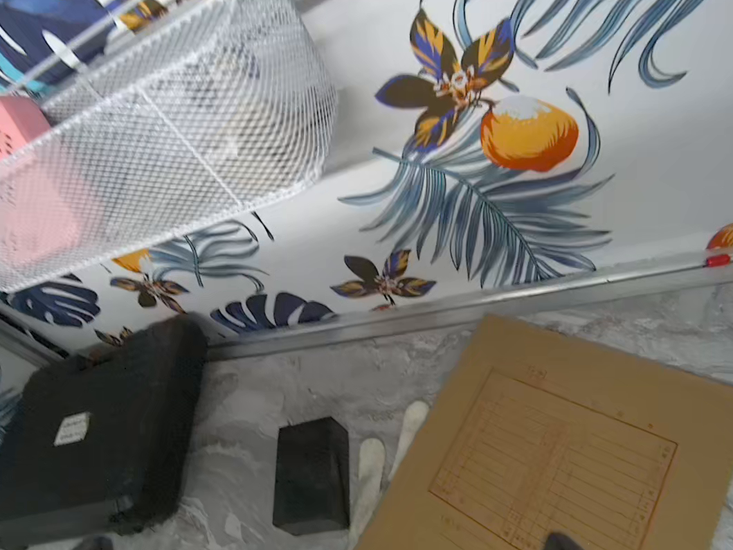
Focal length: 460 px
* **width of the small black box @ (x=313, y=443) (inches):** 3.1
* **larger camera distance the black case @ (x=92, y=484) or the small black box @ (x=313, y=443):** black case
